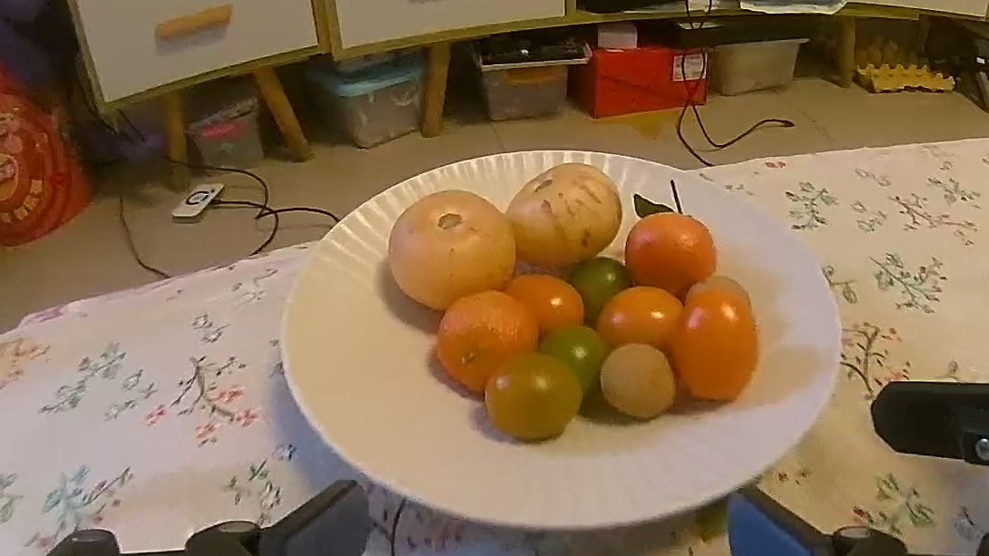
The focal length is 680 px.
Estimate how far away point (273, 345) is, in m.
0.294
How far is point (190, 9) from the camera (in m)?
0.816
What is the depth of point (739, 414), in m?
0.226
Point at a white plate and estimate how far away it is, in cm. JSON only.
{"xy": [365, 383], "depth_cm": 23.7}
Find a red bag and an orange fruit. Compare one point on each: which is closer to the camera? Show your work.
Red bag: pixel (26, 174), depth: about 90.0 cm
Orange fruit: pixel (485, 329), depth: about 24.1 cm
Depths: 24.1 < 90.0
Closer: orange fruit
